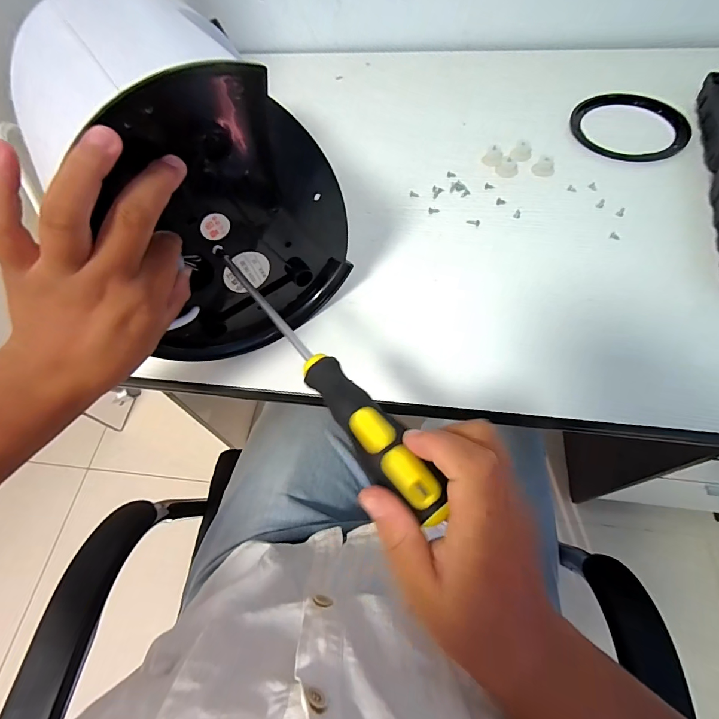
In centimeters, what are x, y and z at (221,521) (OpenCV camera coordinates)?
(-16.2, 19.0, 44.6)

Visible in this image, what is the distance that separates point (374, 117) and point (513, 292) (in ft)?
1.101

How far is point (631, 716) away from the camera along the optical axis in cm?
19.8

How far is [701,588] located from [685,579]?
0.110 feet

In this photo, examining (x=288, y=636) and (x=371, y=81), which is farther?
(x=371, y=81)

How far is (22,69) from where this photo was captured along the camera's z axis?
29.3 cm

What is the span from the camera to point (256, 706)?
18.2cm

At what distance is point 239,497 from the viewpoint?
17.87 inches

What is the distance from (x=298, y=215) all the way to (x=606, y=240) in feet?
1.053

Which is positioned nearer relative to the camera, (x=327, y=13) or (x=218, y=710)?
(x=218, y=710)

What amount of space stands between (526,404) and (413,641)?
18.8cm

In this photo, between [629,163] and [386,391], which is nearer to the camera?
[386,391]

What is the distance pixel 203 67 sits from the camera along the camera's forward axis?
0.189 metres

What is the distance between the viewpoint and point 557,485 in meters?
1.028

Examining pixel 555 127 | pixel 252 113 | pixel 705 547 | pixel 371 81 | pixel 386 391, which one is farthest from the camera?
pixel 705 547

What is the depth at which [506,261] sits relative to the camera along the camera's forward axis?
1.280 feet

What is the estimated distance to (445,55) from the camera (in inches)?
24.49

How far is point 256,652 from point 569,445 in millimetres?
1042

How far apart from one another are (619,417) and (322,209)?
283mm

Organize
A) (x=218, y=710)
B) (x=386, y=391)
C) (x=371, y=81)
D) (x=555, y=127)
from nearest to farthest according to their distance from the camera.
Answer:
(x=218, y=710)
(x=386, y=391)
(x=555, y=127)
(x=371, y=81)

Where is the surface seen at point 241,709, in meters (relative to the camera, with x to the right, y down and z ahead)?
(-0.055, 0.164, 0.179)

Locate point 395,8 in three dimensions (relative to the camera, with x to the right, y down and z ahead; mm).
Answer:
(55, -538, 585)

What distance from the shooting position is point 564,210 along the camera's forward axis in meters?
0.418
